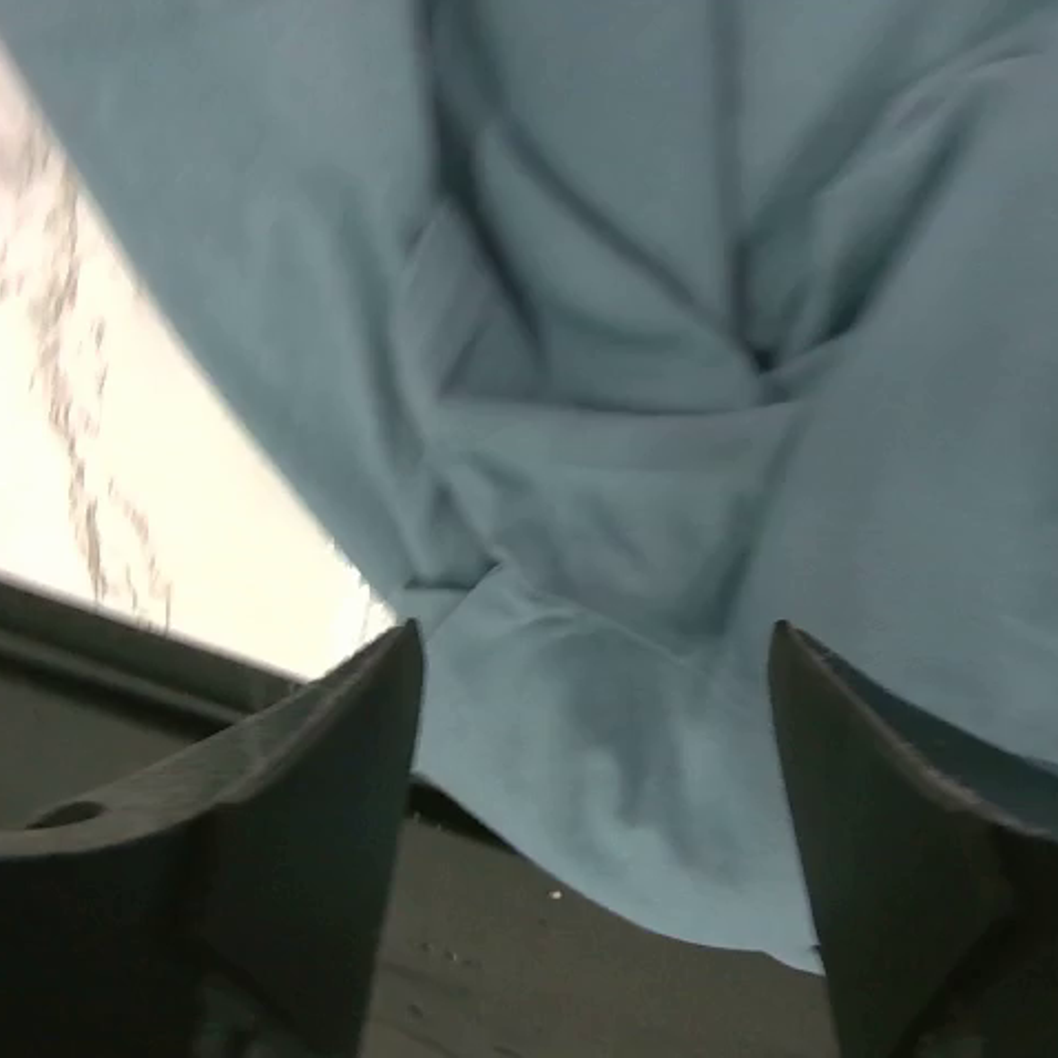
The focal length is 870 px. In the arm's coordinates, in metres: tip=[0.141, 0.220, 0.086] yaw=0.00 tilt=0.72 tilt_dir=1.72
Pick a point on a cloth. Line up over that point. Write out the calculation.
Cloth: at (656, 326)
Where the gripper would land: (623, 585)
Offset right in the picture: about 0.007 m
Offset up in the picture: about 0.058 m
Picture right, in the arm's axes = (cos(yaw), sin(yaw)) = (cos(0.00), sin(0.00)) = (1.000, 0.000)
Picture up, in the arm's axes = (-sin(yaw), cos(yaw)) = (0.000, 1.000)
Move = offset right * picture right + offset up * picture up = 0.007 * (1.000, 0.000) + 0.058 * (0.000, 1.000) = (0.007, 0.058) m
New position = tip + move = (0.141, 0.220) + (0.007, 0.058) = (0.148, 0.278) m
Length of the move = sqrt(0.007^2 + 0.058^2) = 0.058 m
Already lined up (within 0.02 m)? 0.058 >= 0.02, so no
